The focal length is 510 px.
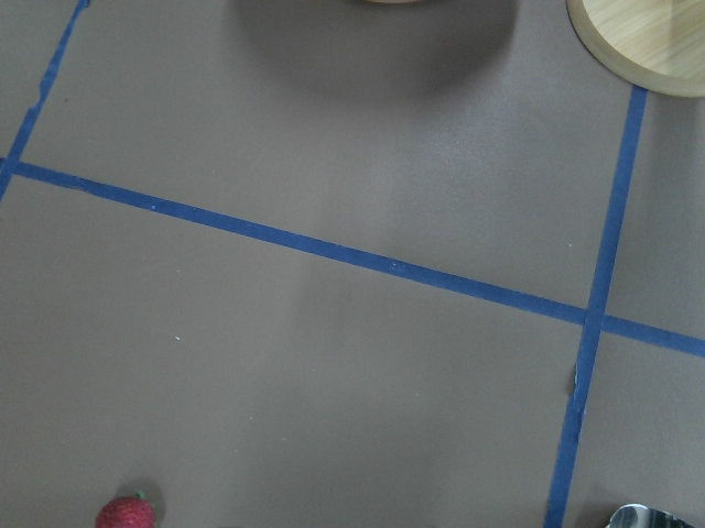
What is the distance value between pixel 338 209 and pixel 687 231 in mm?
216

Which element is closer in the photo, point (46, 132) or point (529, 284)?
point (529, 284)

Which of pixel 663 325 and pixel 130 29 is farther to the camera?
pixel 130 29

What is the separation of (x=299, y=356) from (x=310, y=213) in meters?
0.092

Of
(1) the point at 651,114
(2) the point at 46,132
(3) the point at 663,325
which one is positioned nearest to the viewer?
(3) the point at 663,325

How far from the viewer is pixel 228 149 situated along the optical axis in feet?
1.134

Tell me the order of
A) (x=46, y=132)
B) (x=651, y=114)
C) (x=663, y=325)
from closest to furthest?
1. (x=663, y=325)
2. (x=651, y=114)
3. (x=46, y=132)

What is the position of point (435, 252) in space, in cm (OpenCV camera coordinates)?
(5.1, -0.6, 32.0)

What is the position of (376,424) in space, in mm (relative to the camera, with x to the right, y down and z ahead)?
(13, 96, 301)

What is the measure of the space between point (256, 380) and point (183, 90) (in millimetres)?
207

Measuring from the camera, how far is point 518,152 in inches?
12.98

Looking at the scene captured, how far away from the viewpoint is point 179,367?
0.317m

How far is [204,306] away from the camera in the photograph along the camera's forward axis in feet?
1.063

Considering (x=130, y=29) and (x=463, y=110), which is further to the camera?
(x=130, y=29)

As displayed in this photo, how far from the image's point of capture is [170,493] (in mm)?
301

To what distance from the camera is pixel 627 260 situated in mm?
310

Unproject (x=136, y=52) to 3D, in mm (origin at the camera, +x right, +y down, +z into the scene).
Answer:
(-157, -152, 367)

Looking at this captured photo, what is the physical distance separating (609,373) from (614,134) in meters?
0.151

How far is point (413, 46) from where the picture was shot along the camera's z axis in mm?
351

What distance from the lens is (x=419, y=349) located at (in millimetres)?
309

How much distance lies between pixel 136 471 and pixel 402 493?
15.9cm

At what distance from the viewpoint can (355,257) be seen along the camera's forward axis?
1.060 ft

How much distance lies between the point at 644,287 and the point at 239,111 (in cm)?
28.4
